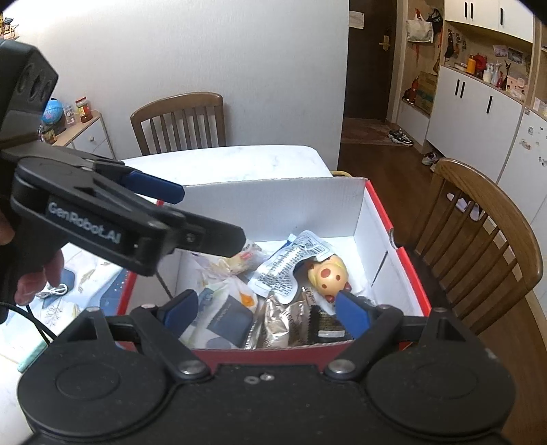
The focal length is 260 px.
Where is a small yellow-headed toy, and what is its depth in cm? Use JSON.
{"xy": [327, 275], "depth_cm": 27.9}
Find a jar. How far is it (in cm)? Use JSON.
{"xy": [84, 110], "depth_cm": 95.2}
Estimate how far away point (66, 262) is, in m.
0.372
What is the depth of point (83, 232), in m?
0.074
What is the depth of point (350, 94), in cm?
250.2
